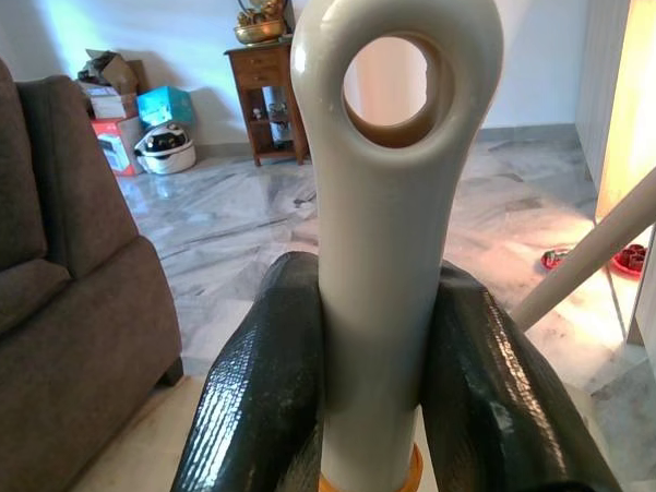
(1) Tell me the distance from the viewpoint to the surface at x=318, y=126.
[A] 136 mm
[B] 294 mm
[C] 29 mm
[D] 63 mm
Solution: D
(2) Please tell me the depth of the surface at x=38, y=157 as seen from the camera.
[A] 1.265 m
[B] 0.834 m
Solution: B
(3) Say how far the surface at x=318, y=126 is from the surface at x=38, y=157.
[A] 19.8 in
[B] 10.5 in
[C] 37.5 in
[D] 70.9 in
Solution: C
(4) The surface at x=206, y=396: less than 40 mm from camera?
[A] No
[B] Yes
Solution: A
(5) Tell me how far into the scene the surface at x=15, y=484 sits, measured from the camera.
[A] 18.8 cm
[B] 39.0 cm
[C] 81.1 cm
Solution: C
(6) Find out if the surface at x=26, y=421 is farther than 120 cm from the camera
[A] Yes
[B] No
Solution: B
